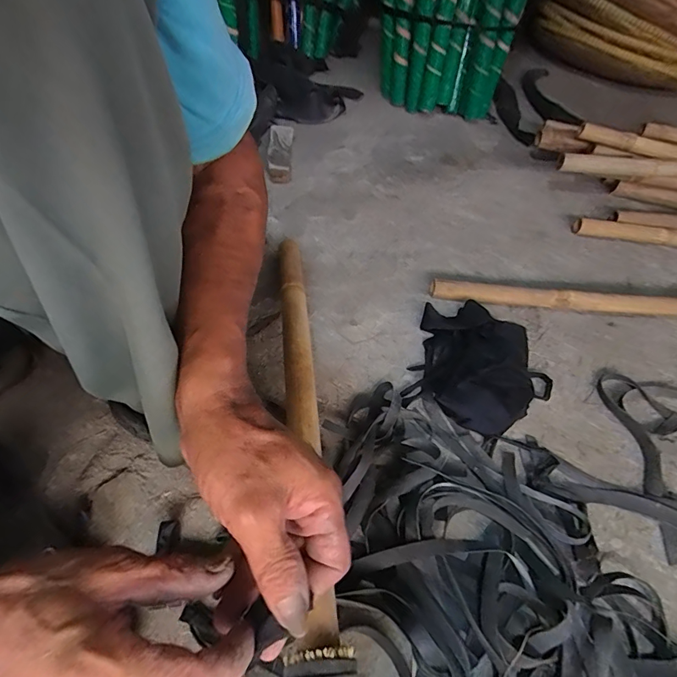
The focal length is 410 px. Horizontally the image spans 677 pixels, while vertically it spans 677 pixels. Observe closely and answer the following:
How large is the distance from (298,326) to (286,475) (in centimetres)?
29.5

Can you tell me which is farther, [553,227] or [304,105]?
[304,105]

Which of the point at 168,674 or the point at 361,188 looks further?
the point at 361,188

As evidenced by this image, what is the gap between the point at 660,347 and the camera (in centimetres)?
62.0

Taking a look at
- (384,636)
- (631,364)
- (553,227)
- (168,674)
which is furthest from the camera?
(553,227)

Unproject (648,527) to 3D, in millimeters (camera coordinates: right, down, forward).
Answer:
(350, 214, 459)

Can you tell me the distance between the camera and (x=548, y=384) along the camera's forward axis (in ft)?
1.83

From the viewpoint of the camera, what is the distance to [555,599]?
1.264 ft

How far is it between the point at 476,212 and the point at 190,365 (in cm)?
71.3

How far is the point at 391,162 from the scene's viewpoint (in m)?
0.91

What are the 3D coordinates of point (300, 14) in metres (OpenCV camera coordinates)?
(-0.112, -0.948, 1.186)

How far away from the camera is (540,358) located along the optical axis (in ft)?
1.93

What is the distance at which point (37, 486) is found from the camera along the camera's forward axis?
0.43 meters

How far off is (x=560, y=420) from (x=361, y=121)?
0.88 m

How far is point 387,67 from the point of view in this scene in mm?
1077

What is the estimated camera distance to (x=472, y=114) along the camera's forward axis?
1.04m

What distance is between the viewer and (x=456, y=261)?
2.297 feet

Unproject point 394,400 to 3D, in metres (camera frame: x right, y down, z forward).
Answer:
(0.071, 0.078, 0.509)

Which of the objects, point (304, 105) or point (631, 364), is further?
point (304, 105)

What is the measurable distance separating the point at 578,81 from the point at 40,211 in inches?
66.71

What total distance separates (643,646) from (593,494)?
0.468 ft

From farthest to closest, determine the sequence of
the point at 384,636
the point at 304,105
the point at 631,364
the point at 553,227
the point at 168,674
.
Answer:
the point at 304,105 → the point at 553,227 → the point at 631,364 → the point at 384,636 → the point at 168,674

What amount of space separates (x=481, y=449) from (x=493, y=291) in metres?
0.25
